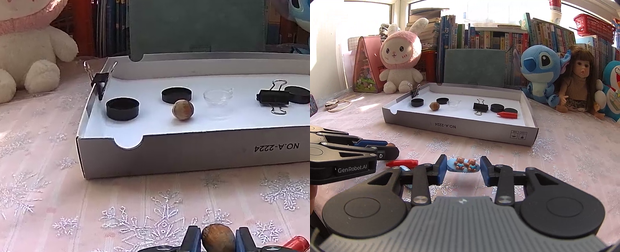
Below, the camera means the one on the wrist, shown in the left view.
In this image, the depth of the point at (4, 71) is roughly 15 inches.
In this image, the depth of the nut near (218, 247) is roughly 6 inches.
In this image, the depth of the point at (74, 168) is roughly 10 inches.
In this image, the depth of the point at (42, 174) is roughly 9 inches.
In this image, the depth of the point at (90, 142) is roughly 8 inches.
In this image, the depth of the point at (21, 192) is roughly 9 inches.
